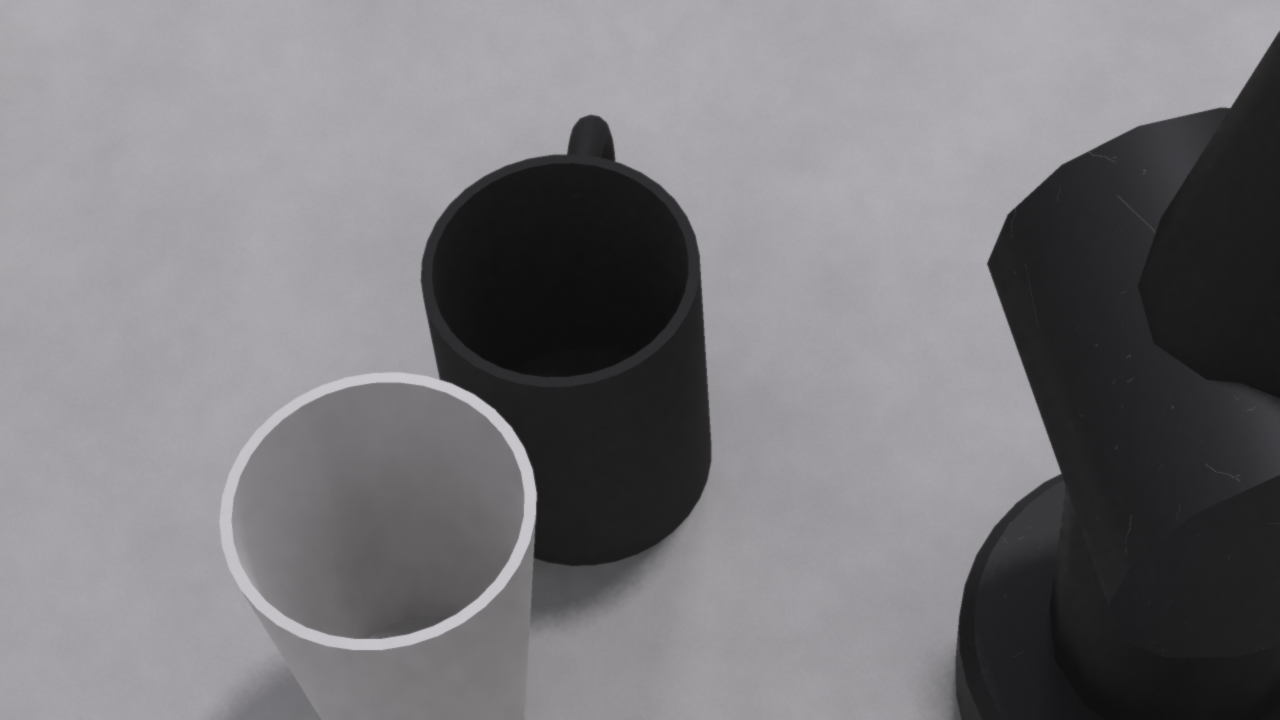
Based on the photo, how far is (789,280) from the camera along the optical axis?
92.7cm

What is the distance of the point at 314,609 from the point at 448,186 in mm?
174

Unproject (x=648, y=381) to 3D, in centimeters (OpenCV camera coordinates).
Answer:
(0.2, 0.6, 80.8)

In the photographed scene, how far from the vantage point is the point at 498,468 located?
788 mm

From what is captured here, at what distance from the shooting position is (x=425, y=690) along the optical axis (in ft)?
2.534

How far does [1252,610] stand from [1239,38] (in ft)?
1.021

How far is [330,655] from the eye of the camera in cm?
75.0

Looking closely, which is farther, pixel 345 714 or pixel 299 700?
pixel 299 700

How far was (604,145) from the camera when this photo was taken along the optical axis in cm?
87.3

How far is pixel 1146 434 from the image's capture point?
0.672 metres

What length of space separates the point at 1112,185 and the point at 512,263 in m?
0.222

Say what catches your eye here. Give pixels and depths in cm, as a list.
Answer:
- cup [389,548]: 84.0 cm

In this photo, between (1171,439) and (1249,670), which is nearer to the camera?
(1171,439)

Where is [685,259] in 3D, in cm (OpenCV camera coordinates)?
(1.2, -2.7, 82.8)

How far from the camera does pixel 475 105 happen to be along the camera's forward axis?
96.9 centimetres

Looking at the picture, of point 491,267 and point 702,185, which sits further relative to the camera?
point 702,185

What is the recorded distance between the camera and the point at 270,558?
0.796 metres

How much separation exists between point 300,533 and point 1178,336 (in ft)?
0.843
